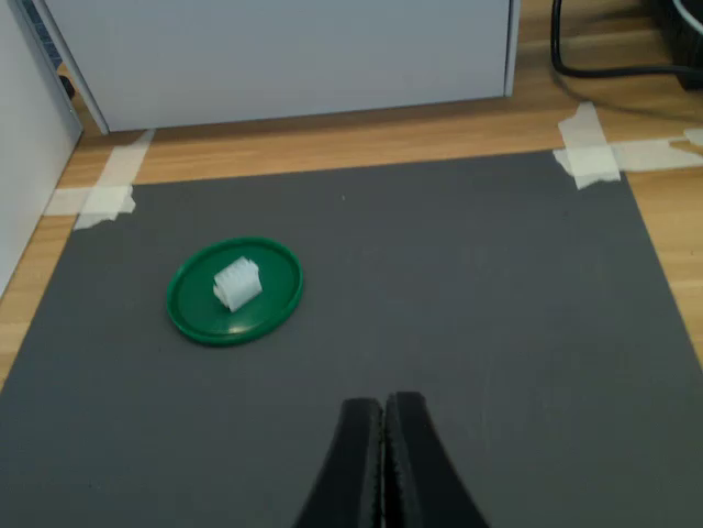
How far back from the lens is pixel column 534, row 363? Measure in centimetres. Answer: 36.6 cm
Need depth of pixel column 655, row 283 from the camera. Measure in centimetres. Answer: 39.1 cm
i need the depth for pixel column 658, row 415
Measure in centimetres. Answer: 33.6 cm
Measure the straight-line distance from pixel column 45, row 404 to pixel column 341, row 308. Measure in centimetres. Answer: 18.1 cm
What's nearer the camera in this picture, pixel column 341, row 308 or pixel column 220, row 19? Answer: Pixel column 341, row 308
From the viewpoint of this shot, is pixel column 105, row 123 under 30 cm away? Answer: No
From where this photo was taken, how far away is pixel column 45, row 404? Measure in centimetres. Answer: 39.3 cm
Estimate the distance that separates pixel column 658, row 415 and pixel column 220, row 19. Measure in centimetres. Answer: 40.0 cm
